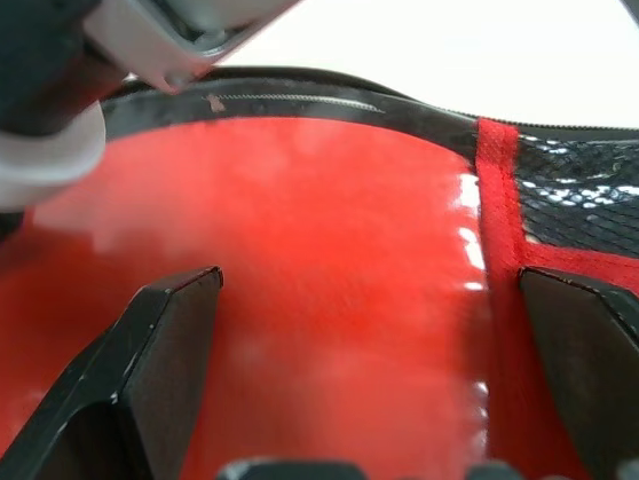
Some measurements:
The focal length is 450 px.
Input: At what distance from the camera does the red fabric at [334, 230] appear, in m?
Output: About 0.114 m.
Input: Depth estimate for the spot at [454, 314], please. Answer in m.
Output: About 0.103 m.
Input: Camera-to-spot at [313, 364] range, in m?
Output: About 0.099 m.
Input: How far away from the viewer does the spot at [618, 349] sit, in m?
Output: About 0.067 m.
